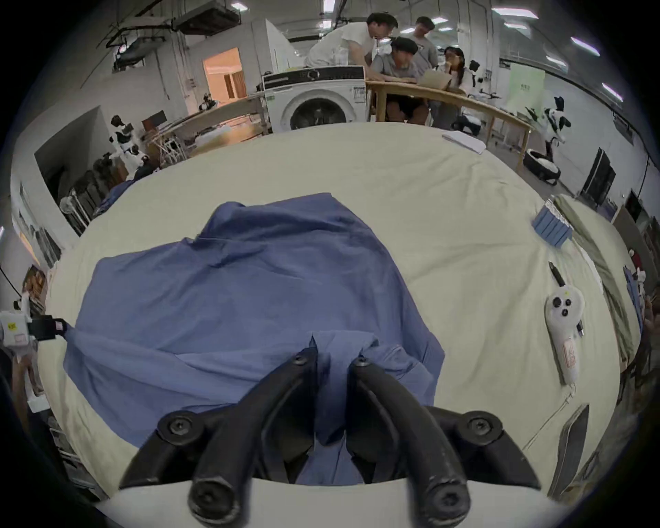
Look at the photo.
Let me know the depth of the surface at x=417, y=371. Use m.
0.112 metres

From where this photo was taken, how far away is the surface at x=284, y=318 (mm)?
181 millimetres

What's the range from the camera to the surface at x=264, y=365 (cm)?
12.6 centimetres

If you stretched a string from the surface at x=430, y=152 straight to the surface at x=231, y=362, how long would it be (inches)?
22.9 inches

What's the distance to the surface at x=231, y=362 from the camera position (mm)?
126 millimetres

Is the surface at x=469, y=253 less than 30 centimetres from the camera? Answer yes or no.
Yes

